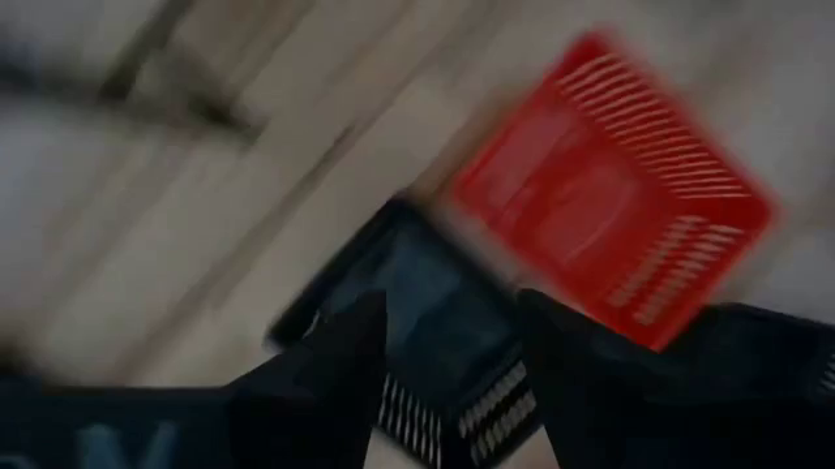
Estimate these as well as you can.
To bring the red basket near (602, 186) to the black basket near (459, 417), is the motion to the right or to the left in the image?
left
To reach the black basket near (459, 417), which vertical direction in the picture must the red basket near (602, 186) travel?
down
